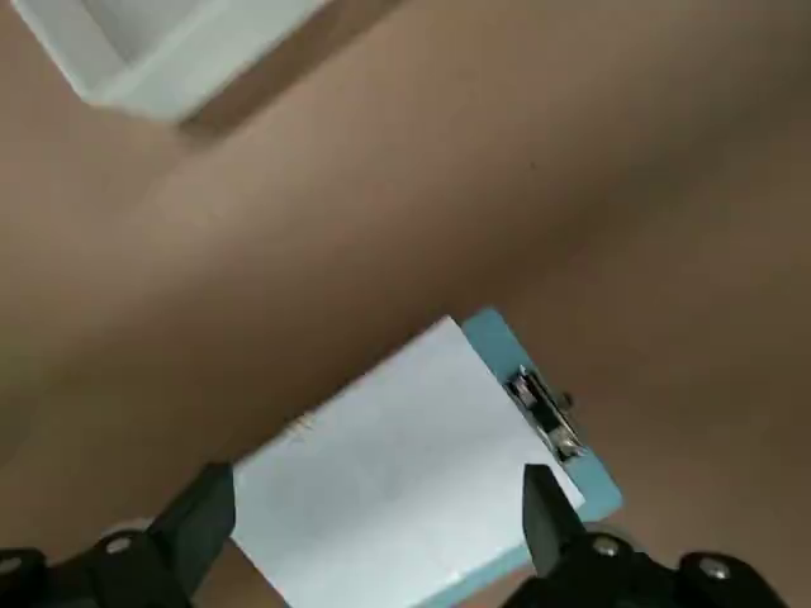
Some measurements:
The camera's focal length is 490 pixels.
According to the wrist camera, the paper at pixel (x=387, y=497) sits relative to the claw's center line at 16.4 cm down.
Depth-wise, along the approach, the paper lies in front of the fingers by 29.0 cm.
